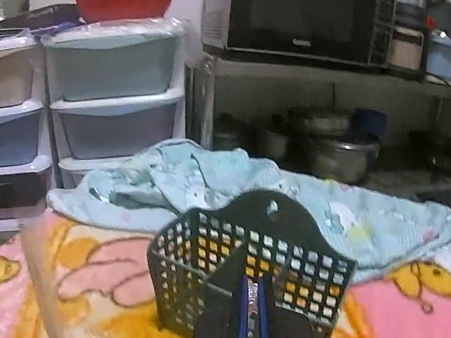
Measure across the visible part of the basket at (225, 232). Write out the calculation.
True size ~ 19.0 cm
Opposite edges: (147, 261), (355, 268)
Size in the image = sqrt((355 - 147)**2 + (268 - 261)**2) = 208 px
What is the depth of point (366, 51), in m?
0.822
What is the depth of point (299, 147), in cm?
109.4
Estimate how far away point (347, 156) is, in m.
0.971
